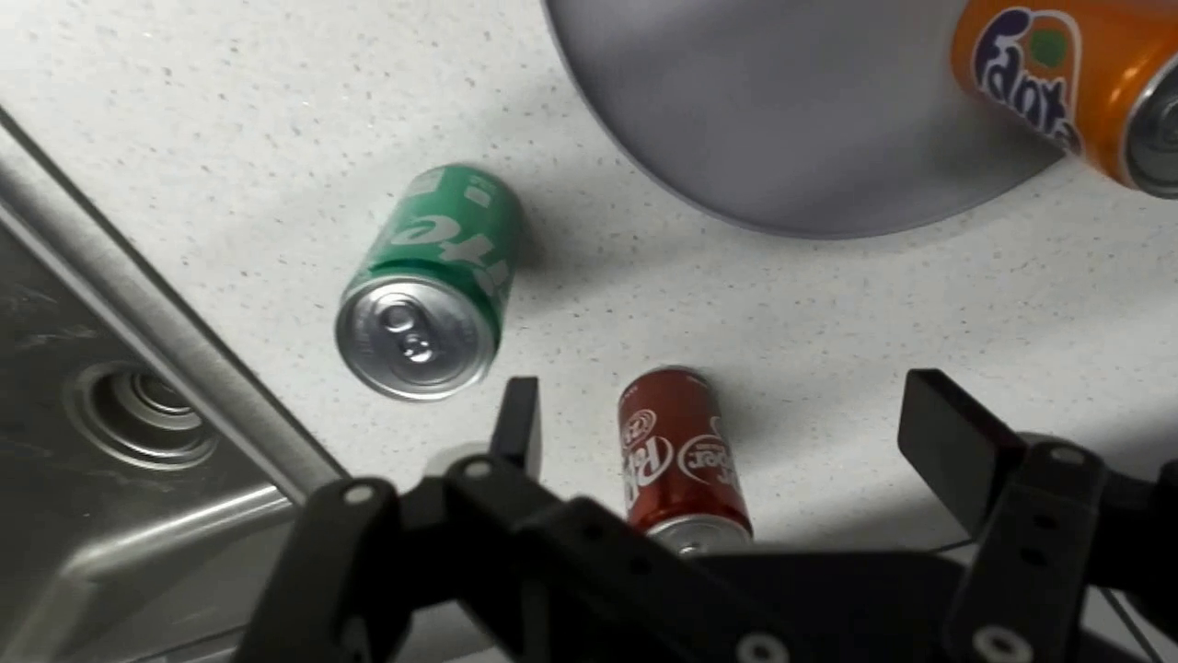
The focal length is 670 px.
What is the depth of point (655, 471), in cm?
31.0
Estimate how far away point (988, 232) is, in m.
0.330
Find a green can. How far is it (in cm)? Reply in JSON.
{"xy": [443, 239], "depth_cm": 23.7}
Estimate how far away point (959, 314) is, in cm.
35.7
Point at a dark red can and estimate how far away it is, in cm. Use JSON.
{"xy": [681, 447], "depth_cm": 31.6}
